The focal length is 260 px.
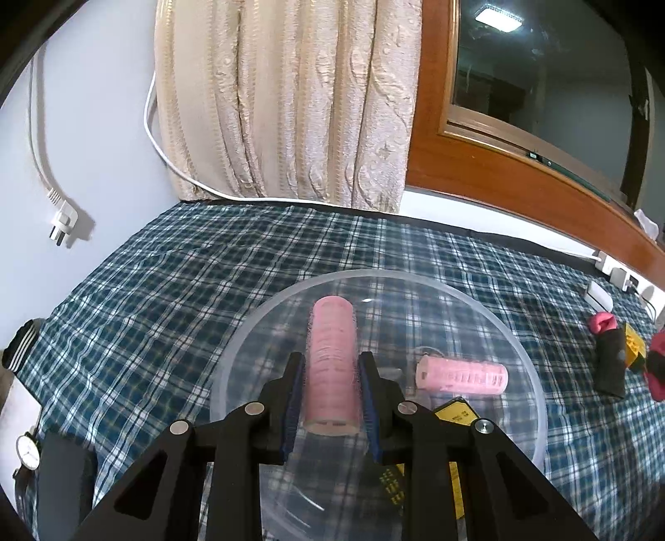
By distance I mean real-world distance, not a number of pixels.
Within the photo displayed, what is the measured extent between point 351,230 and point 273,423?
12.61 inches

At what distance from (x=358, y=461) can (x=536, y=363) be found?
7.76 inches

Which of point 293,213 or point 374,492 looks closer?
point 374,492

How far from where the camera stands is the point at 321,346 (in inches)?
4.44

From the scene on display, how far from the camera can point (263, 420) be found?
75mm

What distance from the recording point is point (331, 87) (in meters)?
0.27

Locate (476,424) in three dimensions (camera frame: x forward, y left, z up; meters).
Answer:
(0.065, -0.045, -0.042)

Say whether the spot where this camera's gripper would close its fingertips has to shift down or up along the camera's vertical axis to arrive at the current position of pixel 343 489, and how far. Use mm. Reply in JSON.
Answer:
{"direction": "down", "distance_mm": 81}

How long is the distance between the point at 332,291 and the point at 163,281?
19.6cm

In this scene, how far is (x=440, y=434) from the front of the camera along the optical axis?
6.3cm

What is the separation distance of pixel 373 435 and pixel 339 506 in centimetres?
8.6

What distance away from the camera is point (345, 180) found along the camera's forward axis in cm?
39.4

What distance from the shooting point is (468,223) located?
0.41 metres

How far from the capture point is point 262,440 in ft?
0.22

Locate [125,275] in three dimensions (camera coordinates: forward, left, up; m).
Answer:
(0.252, 0.272, 0.023)

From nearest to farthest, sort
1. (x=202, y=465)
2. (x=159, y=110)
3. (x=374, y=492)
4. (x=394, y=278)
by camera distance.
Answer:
(x=202, y=465), (x=374, y=492), (x=394, y=278), (x=159, y=110)

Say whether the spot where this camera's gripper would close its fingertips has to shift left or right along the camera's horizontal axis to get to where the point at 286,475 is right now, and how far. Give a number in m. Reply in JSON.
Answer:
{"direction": "left", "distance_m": 0.028}

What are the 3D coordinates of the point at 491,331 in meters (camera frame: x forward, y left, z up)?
(0.189, -0.134, -0.033)

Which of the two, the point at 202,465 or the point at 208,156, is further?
the point at 208,156

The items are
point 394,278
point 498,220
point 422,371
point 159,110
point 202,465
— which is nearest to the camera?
point 202,465

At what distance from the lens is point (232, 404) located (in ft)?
0.44

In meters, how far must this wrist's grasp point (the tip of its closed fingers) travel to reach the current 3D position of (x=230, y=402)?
0.07

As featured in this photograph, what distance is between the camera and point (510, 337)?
0.569 ft

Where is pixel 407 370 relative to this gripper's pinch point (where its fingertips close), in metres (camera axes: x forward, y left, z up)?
(0.057, -0.057, -0.026)

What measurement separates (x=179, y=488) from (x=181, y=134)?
476 mm

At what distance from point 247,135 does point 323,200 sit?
17.4 centimetres

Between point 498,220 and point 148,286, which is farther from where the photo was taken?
point 498,220
